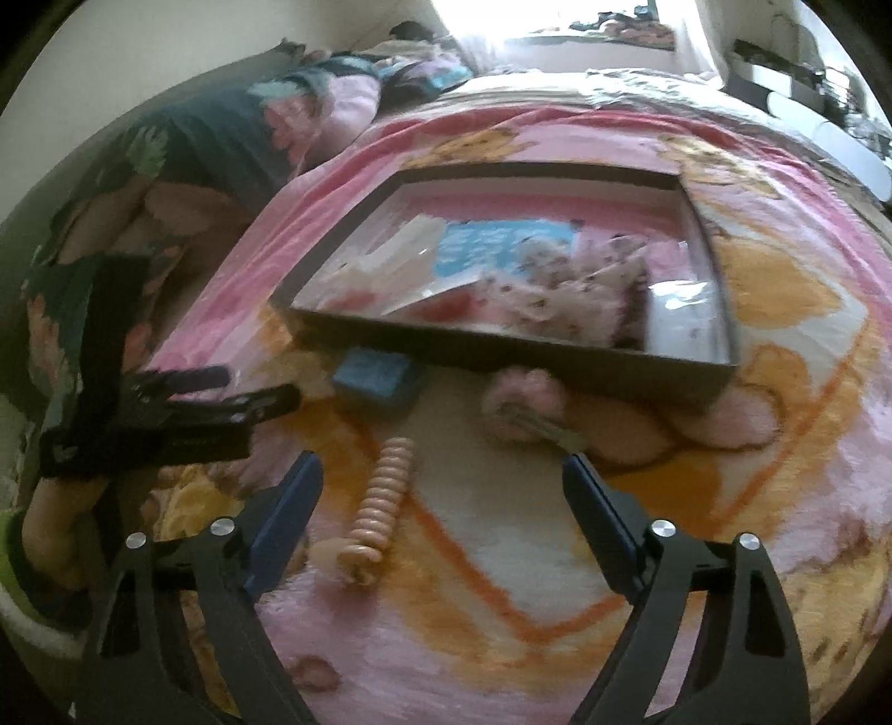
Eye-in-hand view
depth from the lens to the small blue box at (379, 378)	18 centimeters
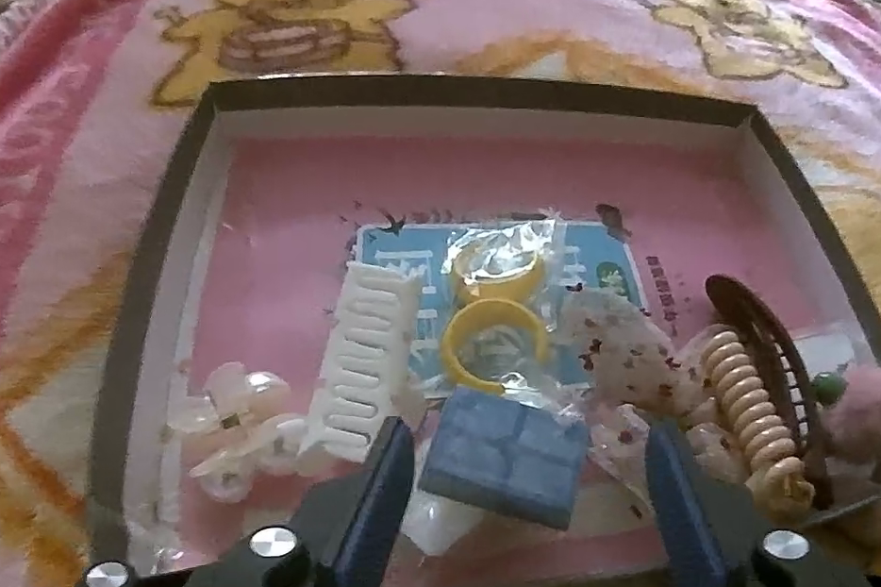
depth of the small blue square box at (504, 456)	15 centimeters
